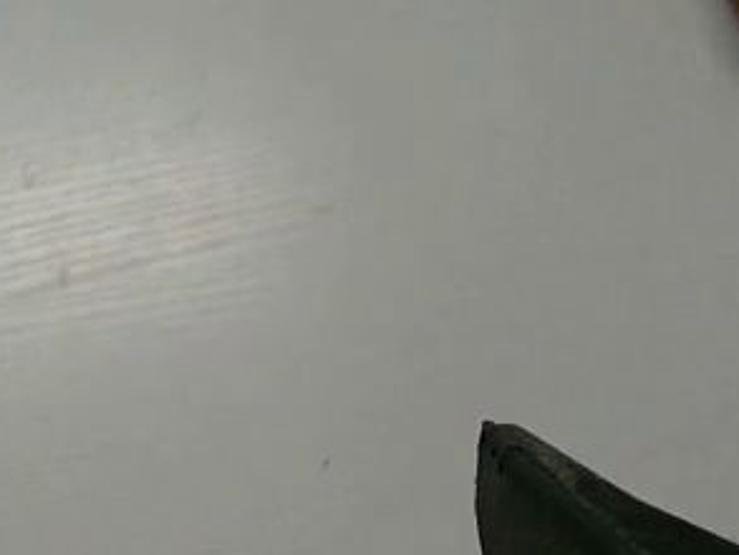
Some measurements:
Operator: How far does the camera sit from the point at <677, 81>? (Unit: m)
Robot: 0.449 m.
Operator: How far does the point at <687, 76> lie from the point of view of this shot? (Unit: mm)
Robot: 452 mm.
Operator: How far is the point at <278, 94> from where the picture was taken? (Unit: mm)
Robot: 388 mm.
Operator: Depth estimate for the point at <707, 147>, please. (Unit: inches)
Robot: 17.7 in.
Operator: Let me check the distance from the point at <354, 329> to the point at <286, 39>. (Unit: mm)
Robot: 117 mm.
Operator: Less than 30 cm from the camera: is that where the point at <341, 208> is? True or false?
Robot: False.
